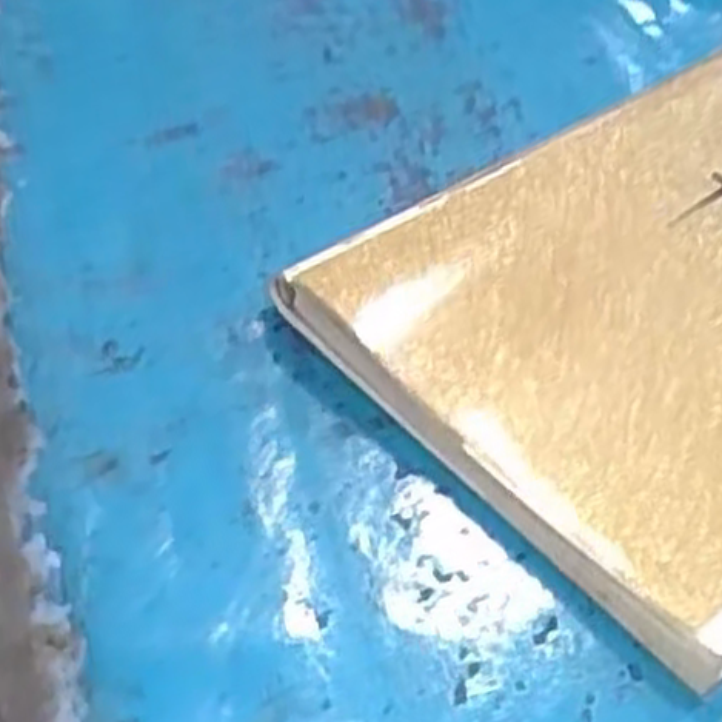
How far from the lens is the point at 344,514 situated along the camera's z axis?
0.33 meters

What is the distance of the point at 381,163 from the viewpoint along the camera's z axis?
1.465ft

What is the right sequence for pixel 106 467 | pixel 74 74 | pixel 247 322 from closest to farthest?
pixel 106 467 < pixel 247 322 < pixel 74 74

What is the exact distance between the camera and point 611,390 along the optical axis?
0.36m

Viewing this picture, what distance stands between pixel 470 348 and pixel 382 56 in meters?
0.18

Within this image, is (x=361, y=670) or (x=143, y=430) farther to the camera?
(x=143, y=430)

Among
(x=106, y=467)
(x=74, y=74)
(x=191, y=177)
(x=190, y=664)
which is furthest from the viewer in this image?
(x=74, y=74)

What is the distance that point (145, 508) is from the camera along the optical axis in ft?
1.08

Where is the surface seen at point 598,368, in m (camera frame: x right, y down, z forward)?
(0.070, 0.003, 0.363)

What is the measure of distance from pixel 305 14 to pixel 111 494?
0.27 metres

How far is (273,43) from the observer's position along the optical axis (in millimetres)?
498

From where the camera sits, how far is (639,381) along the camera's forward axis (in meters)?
0.36

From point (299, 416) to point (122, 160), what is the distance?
0.445 ft

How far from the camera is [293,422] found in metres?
0.36

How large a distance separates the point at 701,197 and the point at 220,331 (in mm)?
166

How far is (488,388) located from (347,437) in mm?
44

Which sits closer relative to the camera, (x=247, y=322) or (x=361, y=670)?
(x=361, y=670)

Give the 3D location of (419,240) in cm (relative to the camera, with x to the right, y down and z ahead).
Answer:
(1.8, -3.7, 39.1)

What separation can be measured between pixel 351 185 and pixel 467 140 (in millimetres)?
55

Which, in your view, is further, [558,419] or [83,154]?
[83,154]

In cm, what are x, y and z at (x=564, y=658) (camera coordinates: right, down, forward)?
(5.2, 7.6, 30.4)

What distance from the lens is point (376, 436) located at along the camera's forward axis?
13.85 inches

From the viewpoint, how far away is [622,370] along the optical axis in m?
0.36
